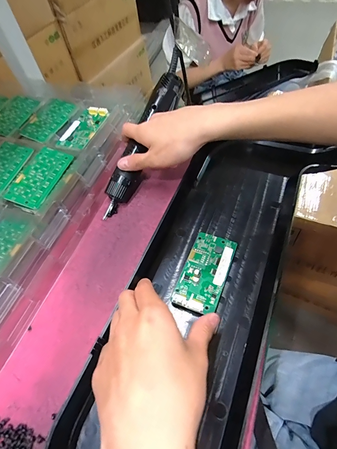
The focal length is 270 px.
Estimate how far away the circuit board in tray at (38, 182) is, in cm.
35.6
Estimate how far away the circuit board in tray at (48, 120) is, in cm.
43.8
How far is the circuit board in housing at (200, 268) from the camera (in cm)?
30.5
